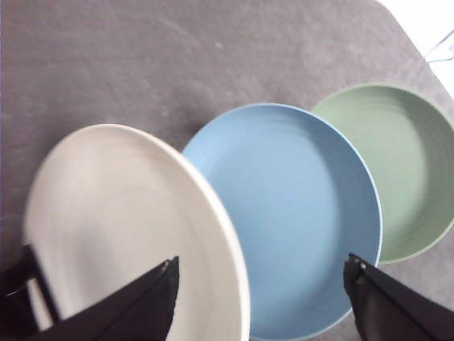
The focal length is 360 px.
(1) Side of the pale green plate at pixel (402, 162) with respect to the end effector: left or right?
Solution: Right
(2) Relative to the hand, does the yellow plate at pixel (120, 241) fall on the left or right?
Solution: Left
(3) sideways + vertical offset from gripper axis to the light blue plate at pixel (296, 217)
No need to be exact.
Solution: Right 29mm, down 63mm
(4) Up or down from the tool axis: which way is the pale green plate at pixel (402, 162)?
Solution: Down
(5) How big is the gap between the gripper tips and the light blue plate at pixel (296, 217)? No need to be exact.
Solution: 203mm
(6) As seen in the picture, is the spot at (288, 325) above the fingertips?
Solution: No
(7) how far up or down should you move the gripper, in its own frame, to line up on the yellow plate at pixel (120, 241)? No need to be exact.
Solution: Down 54mm
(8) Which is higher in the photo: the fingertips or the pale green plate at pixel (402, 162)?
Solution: The pale green plate at pixel (402, 162)
